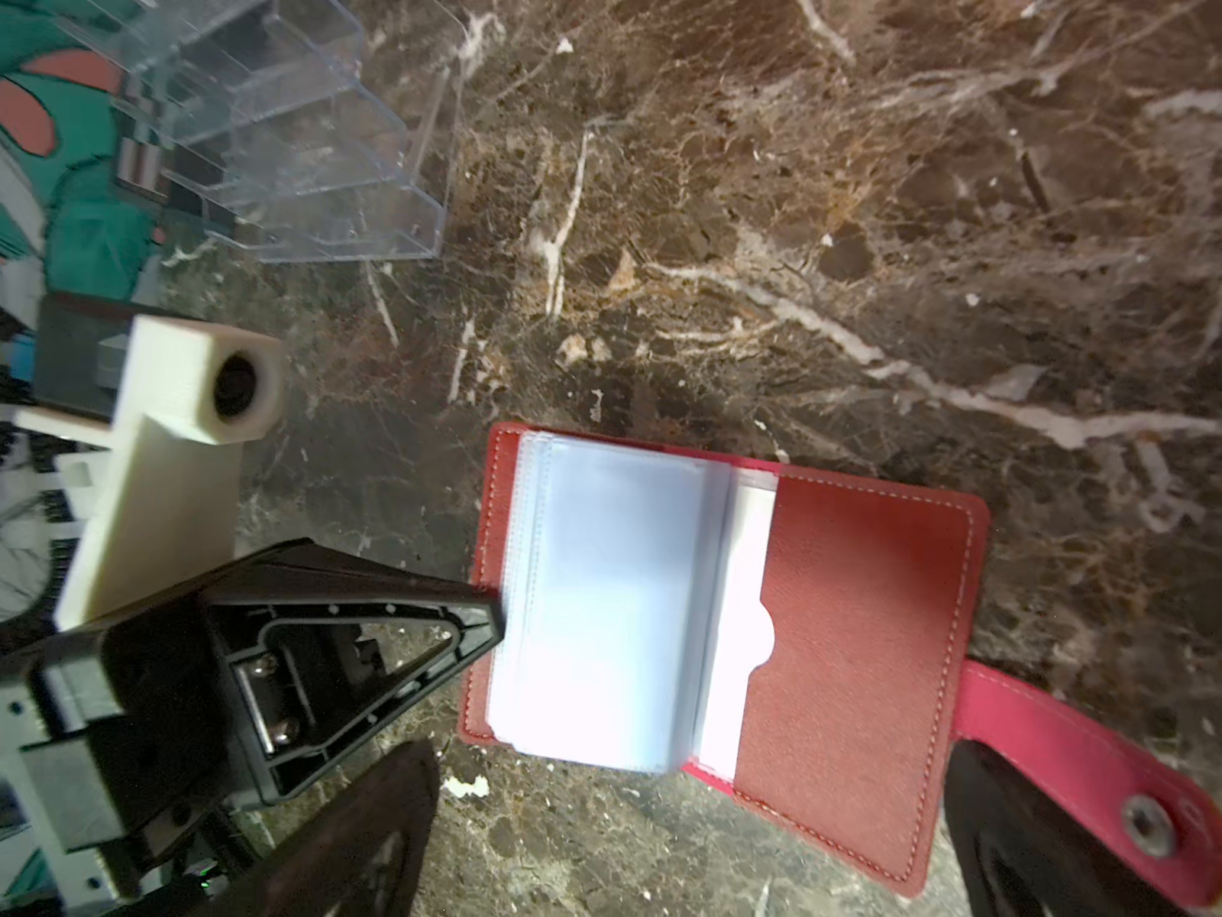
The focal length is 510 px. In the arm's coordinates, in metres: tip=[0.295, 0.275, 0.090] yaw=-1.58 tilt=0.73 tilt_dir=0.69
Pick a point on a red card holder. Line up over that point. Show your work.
Red card holder: pixel (855, 636)
Going straight down, the gripper lands at: (802, 667)
Gap right in the picture ≈ 0.016 m
Gap up in the picture ≈ 0.011 m
Picture right, in the arm's axes = (cos(yaw), sin(yaw)) = (cos(-1.58), sin(-1.58)) = (-0.009, -1.000)
Picture up, in the arm's axes = (-sin(yaw), cos(yaw)) = (1.000, -0.009)
Move = gap right × picture right + gap up × picture up = 0.016 × (-0.009, -1.000) + 0.011 × (1.000, -0.009) = (0.011, -0.016) m
Goal = tip + move = (0.295, 0.275) + (0.011, -0.016) = (0.306, 0.259) m
Distance to move = √(0.011² + (-0.016)²) = 0.019 m
Already lined up (within 0.02 m)? 0.019 < 0.02, so yes
